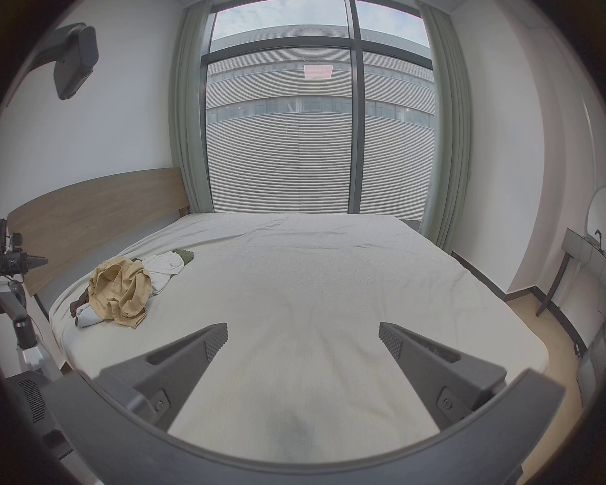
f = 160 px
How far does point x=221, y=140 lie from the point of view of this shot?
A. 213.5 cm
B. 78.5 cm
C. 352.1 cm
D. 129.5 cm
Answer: D.
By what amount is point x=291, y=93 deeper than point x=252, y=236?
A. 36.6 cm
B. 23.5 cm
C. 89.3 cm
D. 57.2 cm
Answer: B.
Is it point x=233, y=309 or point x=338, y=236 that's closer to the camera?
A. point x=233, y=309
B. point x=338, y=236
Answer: A.
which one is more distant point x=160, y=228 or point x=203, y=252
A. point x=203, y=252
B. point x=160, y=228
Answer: B.
